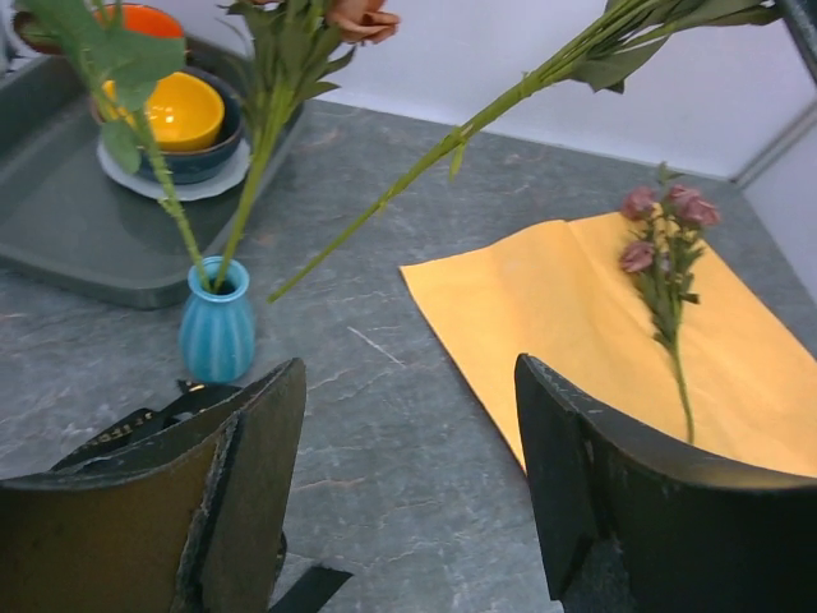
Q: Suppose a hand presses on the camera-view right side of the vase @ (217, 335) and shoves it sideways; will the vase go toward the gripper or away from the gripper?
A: Away from the gripper
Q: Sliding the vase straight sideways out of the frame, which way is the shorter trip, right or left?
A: Left
